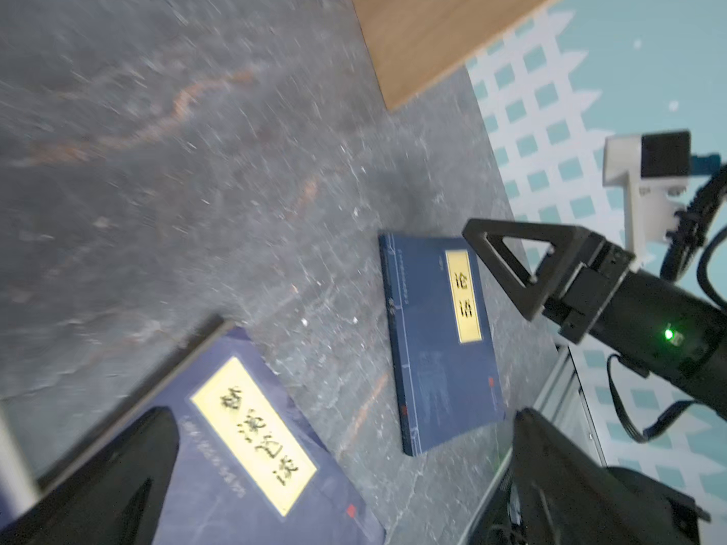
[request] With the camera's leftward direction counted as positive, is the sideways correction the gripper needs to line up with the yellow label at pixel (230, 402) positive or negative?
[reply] Positive
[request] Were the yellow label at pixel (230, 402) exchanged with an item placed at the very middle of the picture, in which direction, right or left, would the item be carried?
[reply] Left
